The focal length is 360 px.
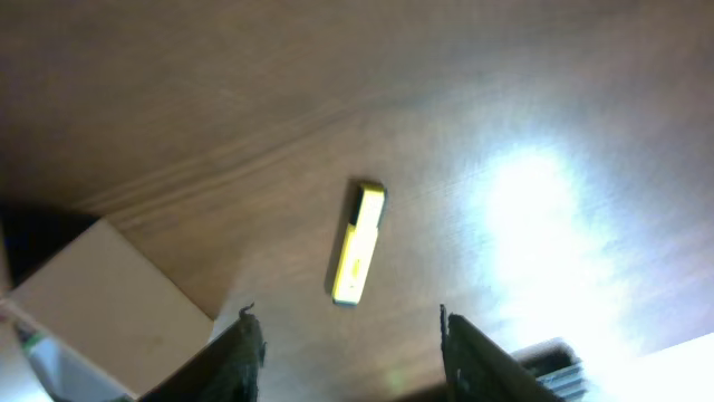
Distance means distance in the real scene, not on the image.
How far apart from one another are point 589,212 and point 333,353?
27.6 centimetres

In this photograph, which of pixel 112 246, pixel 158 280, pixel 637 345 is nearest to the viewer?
pixel 112 246

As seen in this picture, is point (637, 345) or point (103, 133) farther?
point (637, 345)

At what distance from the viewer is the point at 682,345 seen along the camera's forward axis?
0.41 m

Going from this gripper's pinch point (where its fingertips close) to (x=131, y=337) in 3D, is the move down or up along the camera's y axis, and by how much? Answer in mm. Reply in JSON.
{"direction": "down", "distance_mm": 64}

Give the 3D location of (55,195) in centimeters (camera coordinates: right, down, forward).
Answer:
(-22.7, -0.3, 27.3)

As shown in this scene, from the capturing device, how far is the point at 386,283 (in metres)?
0.33

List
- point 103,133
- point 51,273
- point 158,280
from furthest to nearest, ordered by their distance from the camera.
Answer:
point 158,280 → point 103,133 → point 51,273

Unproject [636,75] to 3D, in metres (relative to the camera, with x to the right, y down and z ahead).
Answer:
(0.215, -0.095, 0.273)

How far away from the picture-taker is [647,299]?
0.37 metres

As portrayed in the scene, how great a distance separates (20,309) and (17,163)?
117 millimetres

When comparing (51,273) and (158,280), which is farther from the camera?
(158,280)

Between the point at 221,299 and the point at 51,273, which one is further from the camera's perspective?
the point at 221,299

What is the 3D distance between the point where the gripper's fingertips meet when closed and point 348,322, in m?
0.27

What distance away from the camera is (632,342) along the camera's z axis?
0.40 meters

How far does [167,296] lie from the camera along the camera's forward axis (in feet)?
1.01

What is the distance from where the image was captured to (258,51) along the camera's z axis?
24.4cm

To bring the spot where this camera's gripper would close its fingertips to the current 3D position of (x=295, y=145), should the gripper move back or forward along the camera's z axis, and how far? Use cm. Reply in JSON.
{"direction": "forward", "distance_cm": 17.8}

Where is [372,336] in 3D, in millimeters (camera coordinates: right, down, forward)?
(18, 136, 359)

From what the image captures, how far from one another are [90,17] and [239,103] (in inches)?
4.02

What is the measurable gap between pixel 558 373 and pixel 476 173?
272 mm

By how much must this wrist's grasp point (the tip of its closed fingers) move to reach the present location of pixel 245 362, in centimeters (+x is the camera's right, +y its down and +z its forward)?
(-2.4, 0.1, -1.4)

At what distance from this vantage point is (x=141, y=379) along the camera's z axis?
9.82 inches

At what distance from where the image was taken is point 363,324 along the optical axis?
352 millimetres

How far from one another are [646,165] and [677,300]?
0.18 m

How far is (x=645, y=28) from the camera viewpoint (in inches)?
10.22

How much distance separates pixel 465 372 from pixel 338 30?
22.7cm
